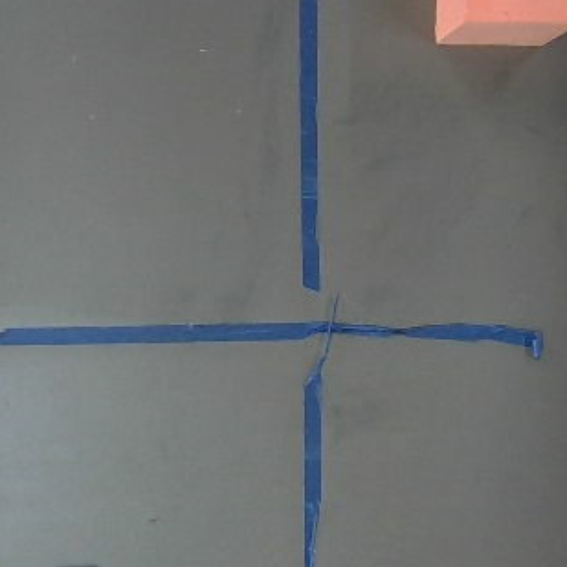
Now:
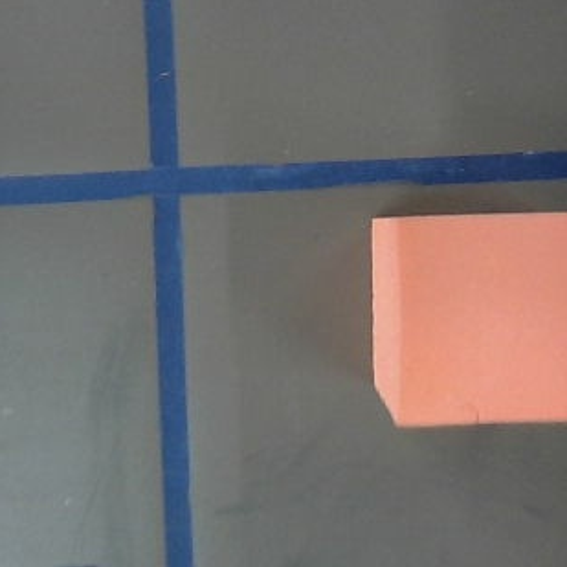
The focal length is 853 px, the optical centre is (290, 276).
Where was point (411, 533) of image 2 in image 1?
[455, 142]
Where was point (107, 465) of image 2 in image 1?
[264, 89]
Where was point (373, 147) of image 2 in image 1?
out of view
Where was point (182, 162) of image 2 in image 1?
out of view
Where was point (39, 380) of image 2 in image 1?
[224, 31]
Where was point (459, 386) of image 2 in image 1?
out of view
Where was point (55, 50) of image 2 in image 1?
out of view
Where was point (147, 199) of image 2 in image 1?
out of view
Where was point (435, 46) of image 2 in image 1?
out of view
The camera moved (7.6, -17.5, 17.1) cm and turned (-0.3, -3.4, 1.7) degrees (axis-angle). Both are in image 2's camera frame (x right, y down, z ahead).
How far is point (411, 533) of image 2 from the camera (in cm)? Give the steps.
Same point in image 1: (455, 142)
Lens distortion: small
Corrected for the turn = (455, 142) rotated by (0.3, 3.4, -1.7) degrees = (504, 130)
Disparity in y = 130 - 533 = -403 px
Pixels from centre = 130 - 276 = -146 px
Depth = (focal length * move down - pixels from centre * move ahead) / disparity = (853 * (-17.5) - (-146) * 17.1) / (-403) = (-14927.5 - (-2496.6)) / (-403) = -12430.9 / (-403) = 30.8 cm
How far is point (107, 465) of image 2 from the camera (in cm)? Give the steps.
Same point in image 1: (264, 89)
Lens distortion: small
Corrected for the turn = (264, 89) rotated by (0.3, 3.4, -1.7) degrees = (309, 84)
Disparity in y = 84 - 465 = -381 px
Pixels from centre = 84 - 276 = -192 px
Depth = (focal length * move down - pixels from centre * move ahead) / disparity = (853 * (-17.5) - (-192) * 17.1) / (-381) = (-14927.5 - (-3283.2)) / (-381) = -11644.3 / (-381) = 30.6 cm
